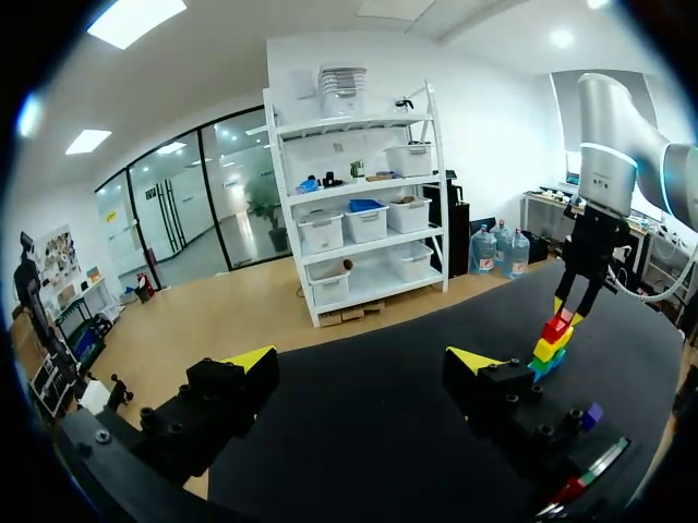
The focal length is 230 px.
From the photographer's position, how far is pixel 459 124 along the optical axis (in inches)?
73.59

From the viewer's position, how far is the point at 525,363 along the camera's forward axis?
0.331m

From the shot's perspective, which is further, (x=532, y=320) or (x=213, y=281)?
(x=213, y=281)

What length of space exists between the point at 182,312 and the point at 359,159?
253.6 centimetres

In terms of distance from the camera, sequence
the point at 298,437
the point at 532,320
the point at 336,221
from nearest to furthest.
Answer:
the point at 298,437, the point at 532,320, the point at 336,221

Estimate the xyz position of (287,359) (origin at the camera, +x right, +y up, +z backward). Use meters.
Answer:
(-0.157, -0.201, -0.454)

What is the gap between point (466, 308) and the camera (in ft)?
1.732

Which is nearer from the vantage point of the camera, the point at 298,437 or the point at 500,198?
the point at 298,437

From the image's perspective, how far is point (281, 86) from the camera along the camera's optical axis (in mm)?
1359

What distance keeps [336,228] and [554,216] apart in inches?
126.70

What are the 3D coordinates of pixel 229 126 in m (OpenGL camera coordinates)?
(-1.695, 1.822, -2.237)

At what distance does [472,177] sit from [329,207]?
1535 millimetres

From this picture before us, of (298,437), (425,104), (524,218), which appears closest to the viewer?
(298,437)

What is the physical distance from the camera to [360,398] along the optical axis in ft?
1.149

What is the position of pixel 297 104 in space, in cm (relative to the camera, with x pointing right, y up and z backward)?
(-49.9, 130.3, -145.9)

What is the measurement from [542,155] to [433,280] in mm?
2572

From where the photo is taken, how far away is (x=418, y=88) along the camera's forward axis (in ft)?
5.331

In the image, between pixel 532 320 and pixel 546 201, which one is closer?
pixel 532 320

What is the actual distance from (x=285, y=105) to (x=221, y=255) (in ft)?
7.685

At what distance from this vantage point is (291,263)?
9.769ft

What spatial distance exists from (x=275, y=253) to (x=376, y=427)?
313.1 cm

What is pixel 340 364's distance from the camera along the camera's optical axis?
430mm

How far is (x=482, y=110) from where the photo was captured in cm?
184.1
